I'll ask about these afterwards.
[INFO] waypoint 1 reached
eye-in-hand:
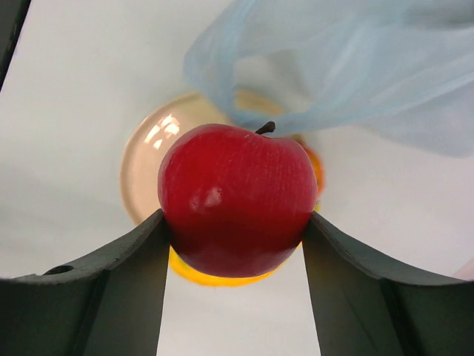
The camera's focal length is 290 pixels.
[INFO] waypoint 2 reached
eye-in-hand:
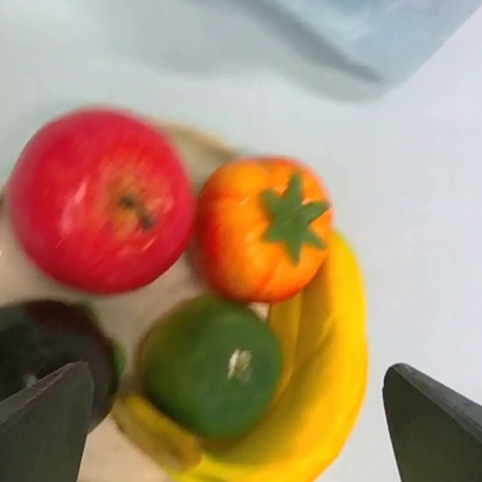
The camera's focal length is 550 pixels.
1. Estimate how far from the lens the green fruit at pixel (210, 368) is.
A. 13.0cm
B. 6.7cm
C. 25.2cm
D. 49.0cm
C.
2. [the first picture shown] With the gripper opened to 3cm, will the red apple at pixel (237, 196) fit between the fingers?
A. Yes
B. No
B.
